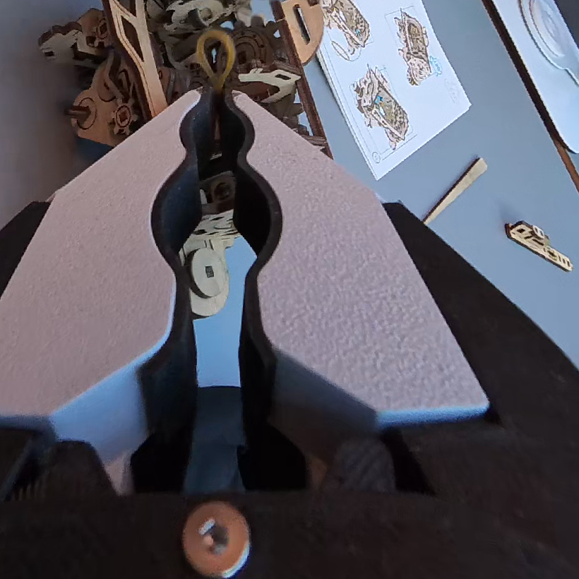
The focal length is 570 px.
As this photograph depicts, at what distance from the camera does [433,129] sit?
35.1cm

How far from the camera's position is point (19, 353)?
72 mm

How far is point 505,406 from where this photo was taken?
0.242ft

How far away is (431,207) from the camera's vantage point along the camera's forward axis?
0.33 meters

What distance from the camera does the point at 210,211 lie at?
0.466 ft

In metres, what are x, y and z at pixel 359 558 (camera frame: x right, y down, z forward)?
(0.005, 0.021, 0.057)

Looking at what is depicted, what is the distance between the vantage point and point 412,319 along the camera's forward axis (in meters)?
0.08

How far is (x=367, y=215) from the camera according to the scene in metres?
0.10

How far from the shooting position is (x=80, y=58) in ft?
0.51

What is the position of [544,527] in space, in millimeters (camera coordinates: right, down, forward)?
(23, 21, 65)

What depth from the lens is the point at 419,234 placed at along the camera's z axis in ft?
0.30
